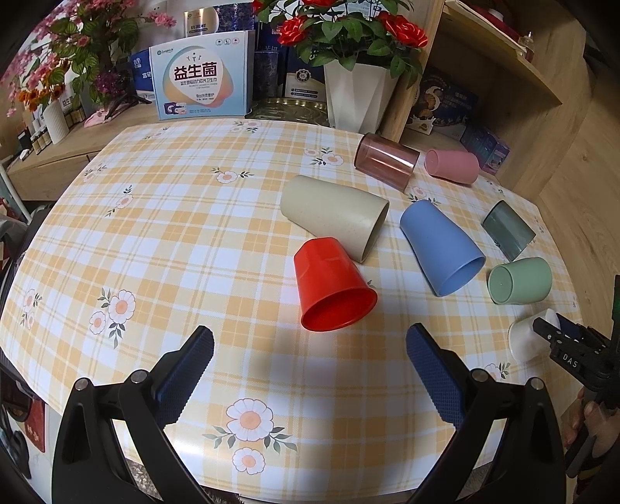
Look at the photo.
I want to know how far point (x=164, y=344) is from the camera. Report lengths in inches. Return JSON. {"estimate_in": 7.2}
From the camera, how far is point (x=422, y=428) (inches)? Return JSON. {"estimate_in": 6.4}
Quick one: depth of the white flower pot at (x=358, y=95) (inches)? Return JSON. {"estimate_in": 15.7}
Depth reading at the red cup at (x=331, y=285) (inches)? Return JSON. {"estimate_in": 6.9}
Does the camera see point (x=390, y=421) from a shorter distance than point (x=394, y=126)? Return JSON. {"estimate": true}
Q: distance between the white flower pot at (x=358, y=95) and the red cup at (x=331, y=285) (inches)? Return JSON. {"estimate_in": 16.8}
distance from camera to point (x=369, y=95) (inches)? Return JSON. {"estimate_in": 15.5}
